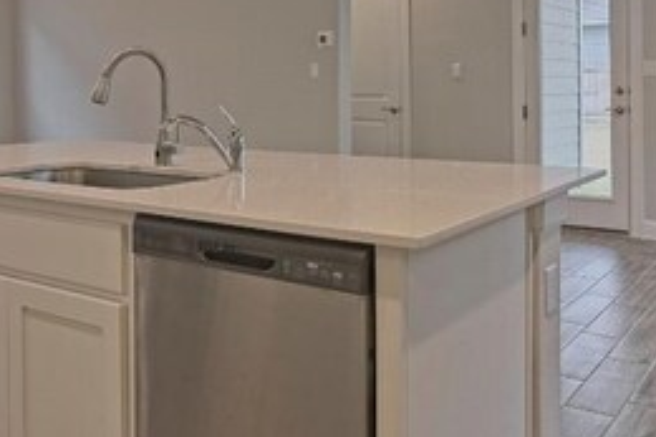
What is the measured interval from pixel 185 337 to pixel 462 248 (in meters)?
0.59

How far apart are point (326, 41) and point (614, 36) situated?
81.5 inches

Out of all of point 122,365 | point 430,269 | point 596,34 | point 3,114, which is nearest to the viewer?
point 430,269

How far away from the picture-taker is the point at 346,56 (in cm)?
519

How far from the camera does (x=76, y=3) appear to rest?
6.84 m

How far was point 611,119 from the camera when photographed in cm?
517

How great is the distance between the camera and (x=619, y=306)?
371 cm

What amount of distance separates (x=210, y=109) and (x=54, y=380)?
14.2ft

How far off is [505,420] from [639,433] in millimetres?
1022

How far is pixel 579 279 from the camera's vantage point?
4217 millimetres

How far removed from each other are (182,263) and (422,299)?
1.70ft

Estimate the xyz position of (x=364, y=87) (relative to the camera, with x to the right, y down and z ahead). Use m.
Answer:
(0.32, -1.15, 6.26)

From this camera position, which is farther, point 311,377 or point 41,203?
point 41,203

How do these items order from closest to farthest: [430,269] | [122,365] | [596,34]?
1. [430,269]
2. [122,365]
3. [596,34]

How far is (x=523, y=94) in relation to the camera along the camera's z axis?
5.41 meters

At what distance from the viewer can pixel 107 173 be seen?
242cm

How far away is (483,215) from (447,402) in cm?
36

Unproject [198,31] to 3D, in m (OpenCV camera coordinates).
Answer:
(-1.06, -1.54, 5.91)

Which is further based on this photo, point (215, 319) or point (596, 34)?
point (596, 34)

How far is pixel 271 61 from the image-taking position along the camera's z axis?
5517mm

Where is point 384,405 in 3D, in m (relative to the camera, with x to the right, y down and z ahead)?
(0.10, 0.31, 1.33)

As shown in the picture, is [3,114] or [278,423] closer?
[278,423]

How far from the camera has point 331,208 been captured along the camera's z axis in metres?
1.49
